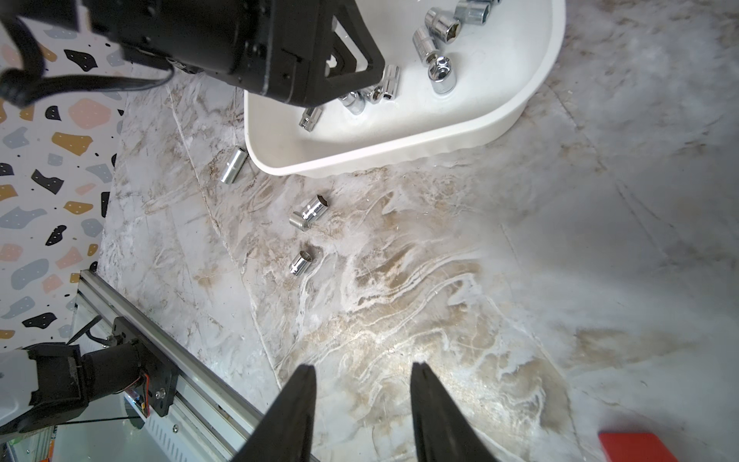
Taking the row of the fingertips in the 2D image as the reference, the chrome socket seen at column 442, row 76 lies above it.
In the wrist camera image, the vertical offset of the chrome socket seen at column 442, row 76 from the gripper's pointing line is 10 centimeters up.
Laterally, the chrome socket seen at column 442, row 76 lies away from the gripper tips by 6 centimeters to the right.
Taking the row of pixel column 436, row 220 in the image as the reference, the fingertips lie below it.
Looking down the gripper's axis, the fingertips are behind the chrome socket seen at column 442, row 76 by 18 centimeters.
